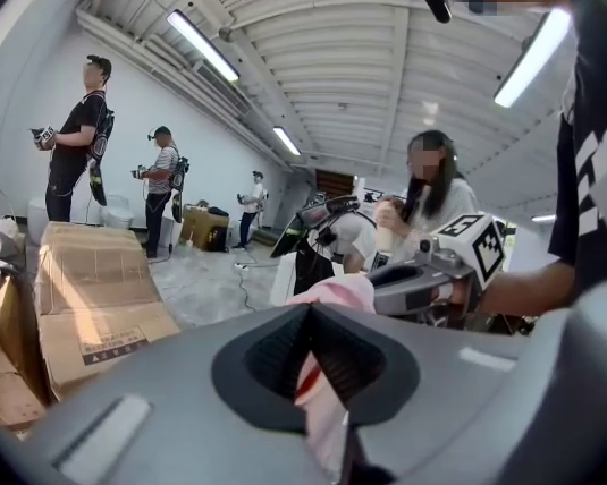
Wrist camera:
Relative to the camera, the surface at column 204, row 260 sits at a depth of 235 cm.
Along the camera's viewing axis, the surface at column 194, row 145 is 252 cm out.
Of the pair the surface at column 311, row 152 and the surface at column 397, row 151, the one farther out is the surface at column 311, row 152.
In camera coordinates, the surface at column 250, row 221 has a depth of 333 cm.
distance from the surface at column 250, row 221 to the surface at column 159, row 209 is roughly 177 cm
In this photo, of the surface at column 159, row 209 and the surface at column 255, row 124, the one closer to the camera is the surface at column 159, row 209.
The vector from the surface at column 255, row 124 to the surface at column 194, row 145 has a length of 137 cm.
